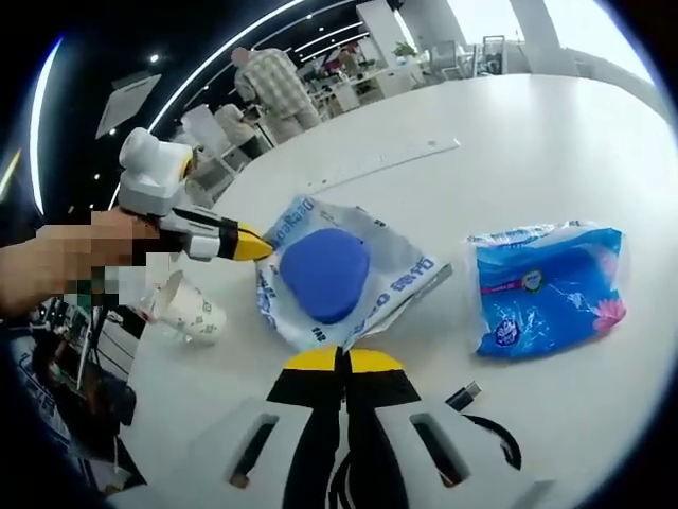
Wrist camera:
depth reading for pixel (x=434, y=424): 4.8 centimetres.
pixel (x=460, y=399) z distance from camera: 9.0 centimetres.
proximity winner pixel (x=201, y=123) vs pixel (x=373, y=400): Pixel (x=373, y=400).
sensor-to-pixel (x=388, y=192) distance: 27.8 centimetres.
sensor-to-pixel (x=499, y=210) distance: 17.8 centimetres.
